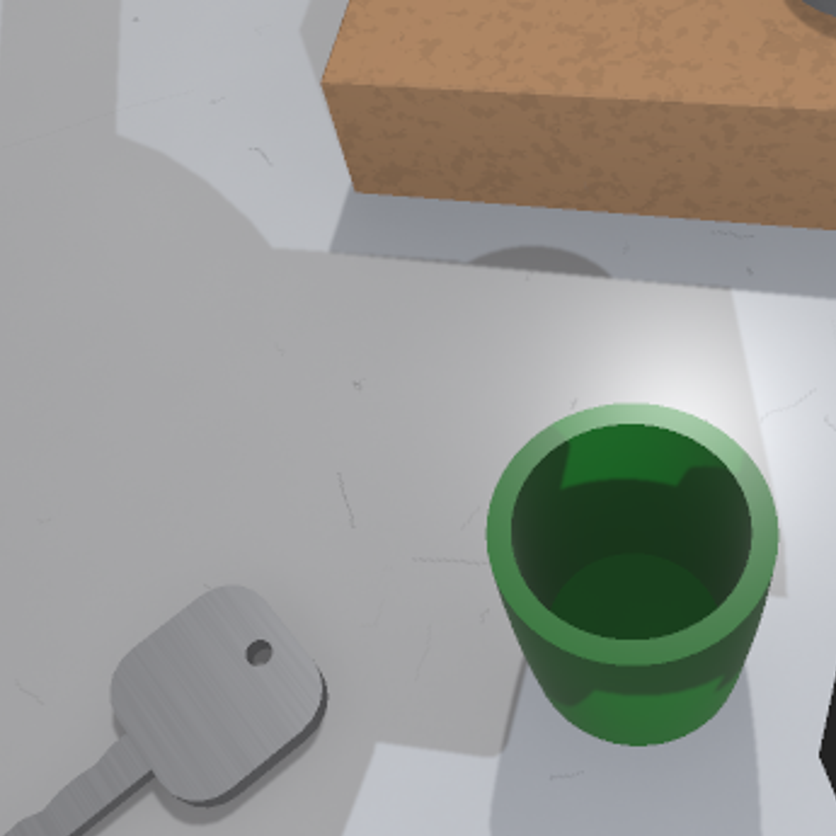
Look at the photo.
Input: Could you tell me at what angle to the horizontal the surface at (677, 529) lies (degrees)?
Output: 87
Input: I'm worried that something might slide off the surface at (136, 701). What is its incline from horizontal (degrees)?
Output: 0
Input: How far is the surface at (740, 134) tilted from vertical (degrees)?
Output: 0
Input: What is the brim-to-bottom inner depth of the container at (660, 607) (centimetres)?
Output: 3.5
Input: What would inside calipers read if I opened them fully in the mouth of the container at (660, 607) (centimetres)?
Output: 2.7
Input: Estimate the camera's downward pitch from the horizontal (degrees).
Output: 59
